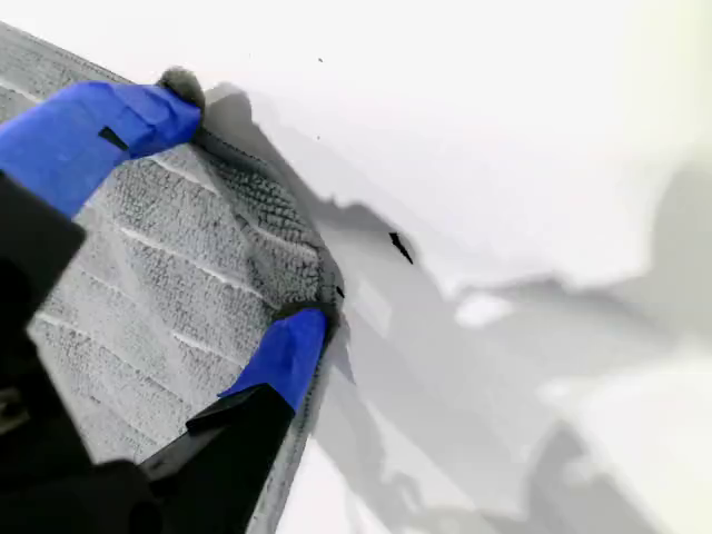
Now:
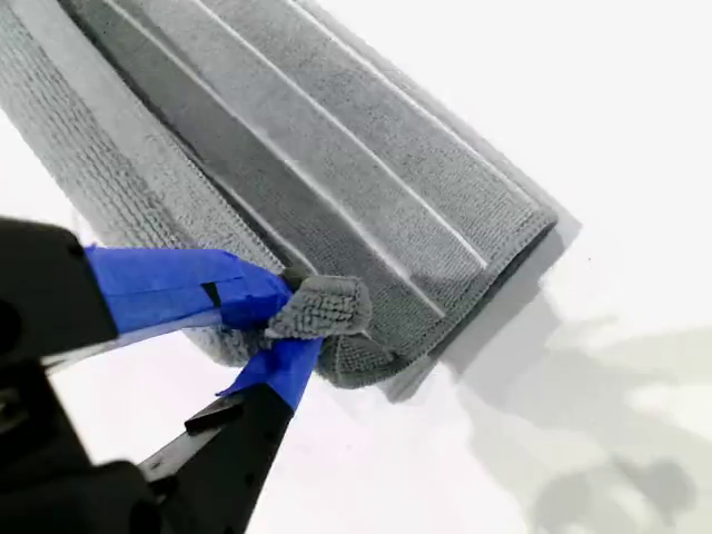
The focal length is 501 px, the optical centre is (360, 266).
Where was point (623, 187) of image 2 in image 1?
out of view
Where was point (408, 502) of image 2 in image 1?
out of view
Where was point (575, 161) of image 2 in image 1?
out of view
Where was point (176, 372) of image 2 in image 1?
out of view
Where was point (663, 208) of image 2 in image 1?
out of view
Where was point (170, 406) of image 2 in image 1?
out of view
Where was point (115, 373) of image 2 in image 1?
out of view
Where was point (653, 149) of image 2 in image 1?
out of view
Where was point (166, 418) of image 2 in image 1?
out of view
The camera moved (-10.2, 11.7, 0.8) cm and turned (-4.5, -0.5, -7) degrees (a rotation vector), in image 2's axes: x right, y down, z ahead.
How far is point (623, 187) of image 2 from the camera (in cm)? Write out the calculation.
Match in image 1: out of view, so can't triangulate
Depth: about 15.9 cm
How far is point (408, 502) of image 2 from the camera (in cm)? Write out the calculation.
Match in image 1: out of view, so can't triangulate
Depth: about 20.8 cm
